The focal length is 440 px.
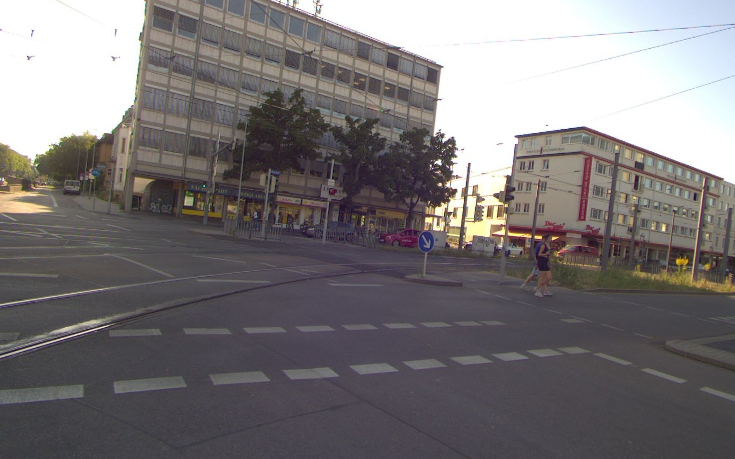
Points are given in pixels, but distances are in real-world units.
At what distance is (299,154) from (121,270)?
97.3 ft

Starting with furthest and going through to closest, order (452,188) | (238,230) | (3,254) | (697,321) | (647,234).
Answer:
(647,234) > (452,188) > (238,230) > (697,321) > (3,254)

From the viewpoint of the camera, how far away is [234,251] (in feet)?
50.1

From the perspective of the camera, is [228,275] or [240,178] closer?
[228,275]

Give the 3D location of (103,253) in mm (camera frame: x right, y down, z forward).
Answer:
(-6274, 554, 10912)

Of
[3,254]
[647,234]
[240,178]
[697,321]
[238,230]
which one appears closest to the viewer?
[3,254]

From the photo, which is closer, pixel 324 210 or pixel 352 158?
pixel 352 158

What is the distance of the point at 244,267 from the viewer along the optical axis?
11.3m

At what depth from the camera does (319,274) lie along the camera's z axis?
11639mm

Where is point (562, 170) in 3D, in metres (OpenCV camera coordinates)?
(24.72, -7.22, 54.46)

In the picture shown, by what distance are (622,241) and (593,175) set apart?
10.9 m

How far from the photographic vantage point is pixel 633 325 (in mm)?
9396

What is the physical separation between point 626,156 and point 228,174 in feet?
167

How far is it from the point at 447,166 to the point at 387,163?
284 inches

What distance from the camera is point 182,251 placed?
13216mm

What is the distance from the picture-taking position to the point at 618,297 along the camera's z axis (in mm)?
14953

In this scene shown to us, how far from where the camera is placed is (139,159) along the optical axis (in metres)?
36.0

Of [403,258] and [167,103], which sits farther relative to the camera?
[167,103]

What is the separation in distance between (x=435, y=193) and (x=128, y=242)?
31403 millimetres

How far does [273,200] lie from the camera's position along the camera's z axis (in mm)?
37061

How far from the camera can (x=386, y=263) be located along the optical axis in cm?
1762

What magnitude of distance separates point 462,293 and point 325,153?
34.5 m

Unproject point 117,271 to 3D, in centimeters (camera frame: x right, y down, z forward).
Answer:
(-472, 76, 866)
